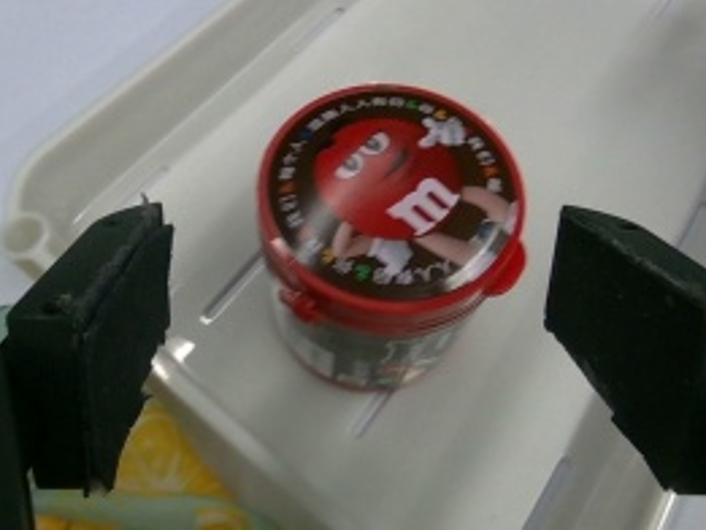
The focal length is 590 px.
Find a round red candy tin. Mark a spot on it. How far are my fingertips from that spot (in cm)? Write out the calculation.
Where the fingertips would meet: at (358, 245), depth ~ 11.4 cm
Round red candy tin: at (390, 187), depth ~ 13.7 cm
Ahead = object depth - fingertip depth = 13.7 - 11.4 = 2.3 cm
Right of the fingertips ~ 1.0 cm
Down from the fingertips ~ -1.2 cm
Distance = sqrt(ahead**2 + right**2 + down**2) = sqrt(2.3**2 + 1.0**2 + (-1.2)**2) = 2.8 cm
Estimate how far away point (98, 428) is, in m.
0.070
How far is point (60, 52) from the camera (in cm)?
27.3
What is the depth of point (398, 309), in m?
0.126
